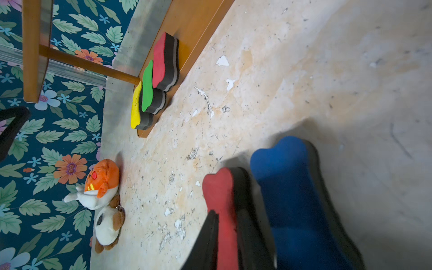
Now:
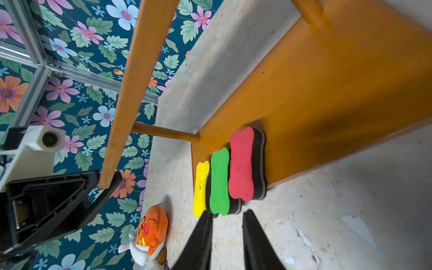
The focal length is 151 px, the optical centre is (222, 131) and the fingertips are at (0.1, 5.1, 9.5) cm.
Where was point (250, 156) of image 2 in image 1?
[163, 49]
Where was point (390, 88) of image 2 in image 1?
out of view
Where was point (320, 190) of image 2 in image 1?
[207, 56]
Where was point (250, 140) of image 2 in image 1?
[163, 39]
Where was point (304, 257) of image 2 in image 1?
[201, 103]
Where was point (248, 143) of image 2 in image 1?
[162, 43]
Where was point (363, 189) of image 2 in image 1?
[224, 38]
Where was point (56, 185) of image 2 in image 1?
out of view
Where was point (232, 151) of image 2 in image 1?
[154, 56]
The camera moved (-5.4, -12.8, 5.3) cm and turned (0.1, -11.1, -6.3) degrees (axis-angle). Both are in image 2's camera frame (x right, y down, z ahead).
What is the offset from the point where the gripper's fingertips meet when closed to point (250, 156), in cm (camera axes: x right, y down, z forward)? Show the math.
Same point in image 1: (163, 49)
Lens distortion: small, but non-square pixels can throw off triangulation
Depth ≈ 15.3 cm
Right of the camera ≈ 2.9 cm
Down from the camera ≈ 2.3 cm
Offset = (right, down, depth) − fingertips = (2.9, 2.3, 15.3) − (0.1, 5.1, 9.5) = (2.8, -2.8, 5.8) cm
Between the fingers? no
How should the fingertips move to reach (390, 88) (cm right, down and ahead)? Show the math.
Same point in image 1: out of view, so can't triangulate
Depth ≈ 9.7 cm
Right of the camera ≈ 10.8 cm
Down from the camera ≈ -2.6 cm
Offset = (right, down, depth) − fingertips = (10.8, -2.6, 9.7) − (0.1, 5.1, 9.5) = (10.7, -7.7, 0.2) cm
Between the fingers? no
